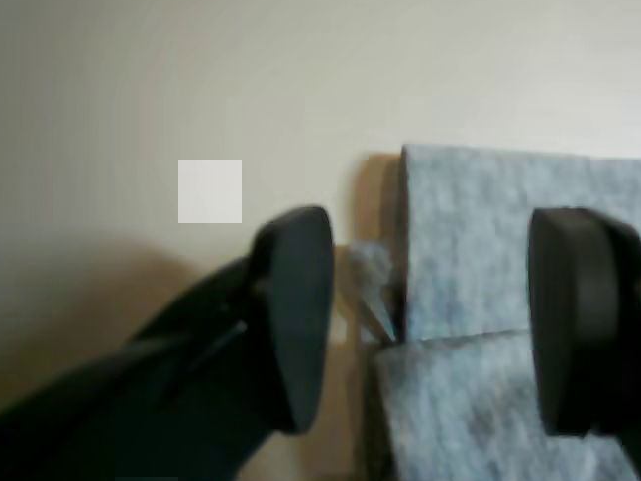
Is the spot at pixel (499, 380) at a shallower depth than the spot at pixel (195, 400)? Answer yes or no.
No
distance from camera to the bare desk located at (96, 55) in mm?
205 millimeters
how far away is the spot at pixel (370, 461) from the camera in this shot
(Unit: mm)
168 millimeters
Depth estimate for the spot at pixel (380, 432), please. (Unit: mm)
167 millimeters
